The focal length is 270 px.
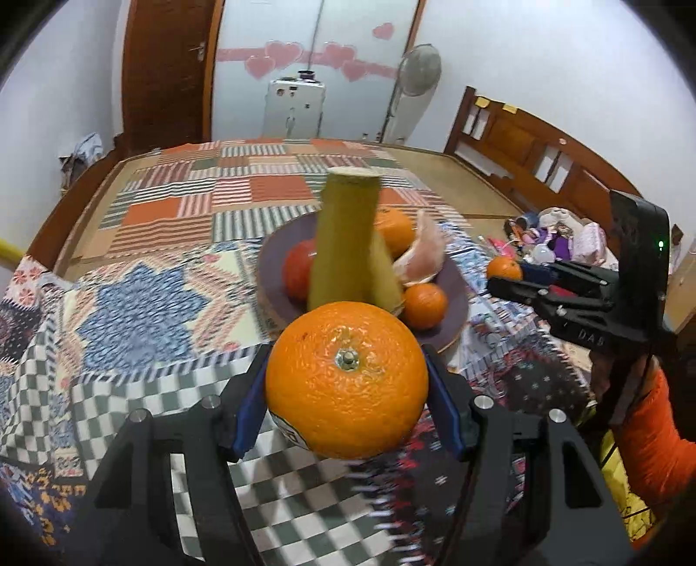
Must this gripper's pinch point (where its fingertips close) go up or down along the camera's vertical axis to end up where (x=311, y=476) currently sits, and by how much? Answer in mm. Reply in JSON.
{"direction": "down", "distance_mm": 83}

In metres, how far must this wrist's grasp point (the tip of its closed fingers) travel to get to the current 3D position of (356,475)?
0.09

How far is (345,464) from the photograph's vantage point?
0.453ft

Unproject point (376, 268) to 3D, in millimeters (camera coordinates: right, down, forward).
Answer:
(20, -9, 191)

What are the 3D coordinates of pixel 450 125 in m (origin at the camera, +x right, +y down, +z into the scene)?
(0.698, -1.073, 1.519)

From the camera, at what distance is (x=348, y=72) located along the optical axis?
1614 millimetres

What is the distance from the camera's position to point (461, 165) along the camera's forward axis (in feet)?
4.77

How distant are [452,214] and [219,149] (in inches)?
37.99

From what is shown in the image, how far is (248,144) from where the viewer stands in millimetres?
1017

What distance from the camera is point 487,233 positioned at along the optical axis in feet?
2.77

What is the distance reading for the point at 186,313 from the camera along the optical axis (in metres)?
0.20

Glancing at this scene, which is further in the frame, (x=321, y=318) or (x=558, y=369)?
(x=558, y=369)

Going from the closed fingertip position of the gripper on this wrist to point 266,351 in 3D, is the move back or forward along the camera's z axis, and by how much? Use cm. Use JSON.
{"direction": "back", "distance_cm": 2.7}

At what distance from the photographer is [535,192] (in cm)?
108.3

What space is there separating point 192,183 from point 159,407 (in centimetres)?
79.3

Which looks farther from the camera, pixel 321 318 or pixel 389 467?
pixel 389 467

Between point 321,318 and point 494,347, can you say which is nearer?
point 321,318

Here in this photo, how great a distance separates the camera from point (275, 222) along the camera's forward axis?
0.63m

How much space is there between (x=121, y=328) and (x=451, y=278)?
1.039ft

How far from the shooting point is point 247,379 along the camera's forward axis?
85 mm

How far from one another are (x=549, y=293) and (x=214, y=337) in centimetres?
25.6

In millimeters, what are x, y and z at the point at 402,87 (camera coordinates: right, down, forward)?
(357, -1289, 1417)

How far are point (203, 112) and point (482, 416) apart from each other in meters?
2.12

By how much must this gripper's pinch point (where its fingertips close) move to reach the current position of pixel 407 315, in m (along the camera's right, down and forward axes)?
(0.046, -0.008, 0.072)

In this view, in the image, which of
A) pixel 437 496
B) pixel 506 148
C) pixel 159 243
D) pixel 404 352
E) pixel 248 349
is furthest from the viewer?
pixel 506 148

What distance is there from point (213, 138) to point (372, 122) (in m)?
1.31

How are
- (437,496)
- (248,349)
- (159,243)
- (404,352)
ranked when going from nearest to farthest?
(404,352)
(437,496)
(248,349)
(159,243)
